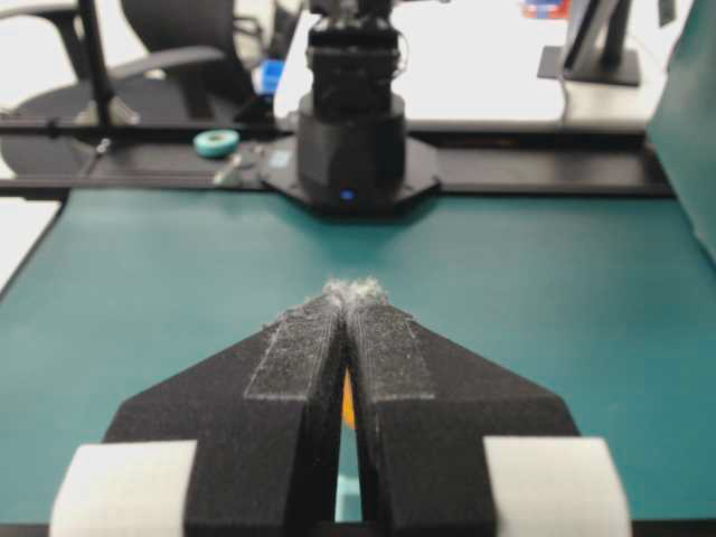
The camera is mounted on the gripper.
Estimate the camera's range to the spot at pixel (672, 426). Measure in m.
0.516 m.
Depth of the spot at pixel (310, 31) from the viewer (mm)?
646 mm.
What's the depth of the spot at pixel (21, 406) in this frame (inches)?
20.1 in.
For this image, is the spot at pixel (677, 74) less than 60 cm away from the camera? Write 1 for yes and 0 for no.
0
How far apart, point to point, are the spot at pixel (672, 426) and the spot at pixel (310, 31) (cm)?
43.9 cm.
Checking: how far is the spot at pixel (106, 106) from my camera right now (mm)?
882 mm.
